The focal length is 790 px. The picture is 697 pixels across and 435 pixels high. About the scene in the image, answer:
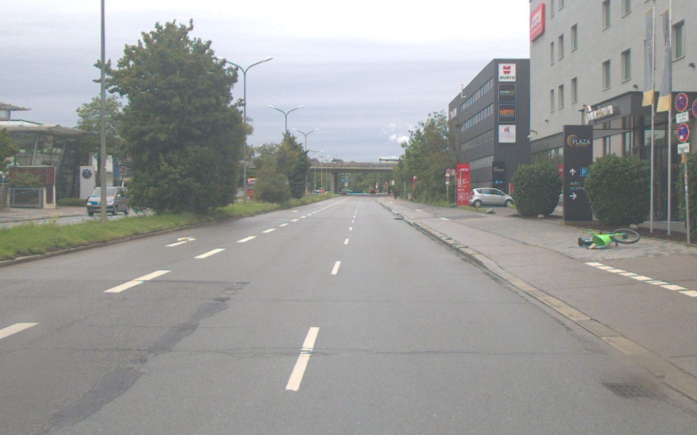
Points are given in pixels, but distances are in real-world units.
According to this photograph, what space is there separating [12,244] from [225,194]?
80.6 ft

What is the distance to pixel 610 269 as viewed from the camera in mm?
13976

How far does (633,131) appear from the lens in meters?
37.4

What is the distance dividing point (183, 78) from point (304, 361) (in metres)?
26.9

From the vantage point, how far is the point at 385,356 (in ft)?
24.3

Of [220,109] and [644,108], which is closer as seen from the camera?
[644,108]

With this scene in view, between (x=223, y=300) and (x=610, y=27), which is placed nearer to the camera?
(x=223, y=300)

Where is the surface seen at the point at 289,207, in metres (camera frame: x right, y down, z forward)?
(-5.42, -0.92, 72.97)

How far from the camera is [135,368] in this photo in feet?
22.9

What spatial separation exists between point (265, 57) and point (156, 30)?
23.4 metres

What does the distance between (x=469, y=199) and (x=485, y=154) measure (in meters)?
10.3

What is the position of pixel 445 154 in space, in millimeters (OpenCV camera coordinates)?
(9767, -5982, 78666)

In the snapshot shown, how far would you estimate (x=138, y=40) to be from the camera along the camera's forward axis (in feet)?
109

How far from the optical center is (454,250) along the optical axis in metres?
20.8

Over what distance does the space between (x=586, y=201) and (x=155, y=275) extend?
20.2 metres

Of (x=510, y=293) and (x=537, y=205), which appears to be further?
(x=537, y=205)

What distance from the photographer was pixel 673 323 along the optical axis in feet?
28.6

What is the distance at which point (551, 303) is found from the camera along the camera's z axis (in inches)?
423

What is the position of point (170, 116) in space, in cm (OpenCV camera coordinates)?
(-757, -412, 3396)

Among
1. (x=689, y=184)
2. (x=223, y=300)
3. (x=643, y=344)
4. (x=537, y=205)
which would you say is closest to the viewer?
(x=643, y=344)

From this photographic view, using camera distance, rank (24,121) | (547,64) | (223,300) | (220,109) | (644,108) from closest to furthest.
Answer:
1. (223,300)
2. (644,108)
3. (220,109)
4. (547,64)
5. (24,121)

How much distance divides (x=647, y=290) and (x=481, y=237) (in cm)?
1257

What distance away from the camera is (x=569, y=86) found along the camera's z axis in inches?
1932
